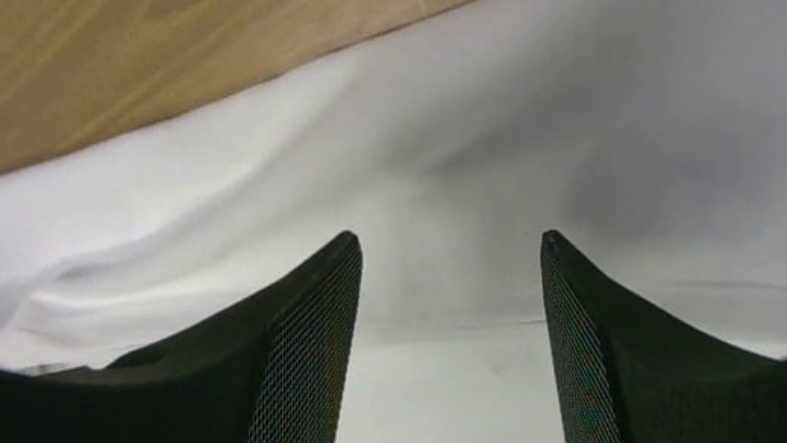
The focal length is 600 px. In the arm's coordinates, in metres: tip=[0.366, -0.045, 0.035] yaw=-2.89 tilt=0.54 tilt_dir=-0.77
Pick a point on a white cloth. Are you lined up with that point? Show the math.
White cloth: at (714, 100)
Going straight down, the gripper lands at: (475, 201)
Gap right in the image: about 0.060 m
Gap up in the image: about 0.035 m
Image right, in the arm's axes = (cos(yaw), sin(yaw)) = (cos(-2.89), sin(-2.89)) = (-0.969, -0.249)
Image up, in the arm's axes = (-sin(yaw), cos(yaw)) = (0.249, -0.969)
Move = gap right * image right + gap up * image up = 0.060 * (-0.969, -0.249) + 0.035 * (0.249, -0.969) = (-0.049, -0.049) m
Target = tip + move = (0.366, -0.045) + (-0.049, -0.049) = (0.317, -0.094) m
Distance to move = sqrt((-0.049)^2 + (-0.049)^2) = 0.069 m
Lined up (within 0.02 m)? 0.069 >= 0.02, so no
